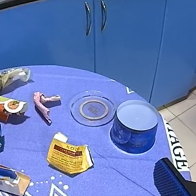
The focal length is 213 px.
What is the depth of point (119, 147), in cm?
33.4
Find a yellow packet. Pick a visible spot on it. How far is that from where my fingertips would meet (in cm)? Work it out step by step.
Where the fingertips would meet: at (70, 159), depth: about 12.9 cm
Yellow packet: at (70, 155), depth: about 29.4 cm
Ahead = object depth - fingertip depth = 29.4 - 12.9 = 16.5 cm
Right of the fingertips: about 0.2 cm
Down from the fingertips: about 4.1 cm
Straight-line distance = sqrt(ahead^2 + right^2 + down^2) = sqrt(16.5^2 + 0.2^2 + 4.1^2) = 17.0 cm
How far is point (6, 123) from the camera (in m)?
0.393
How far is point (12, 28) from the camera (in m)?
0.549
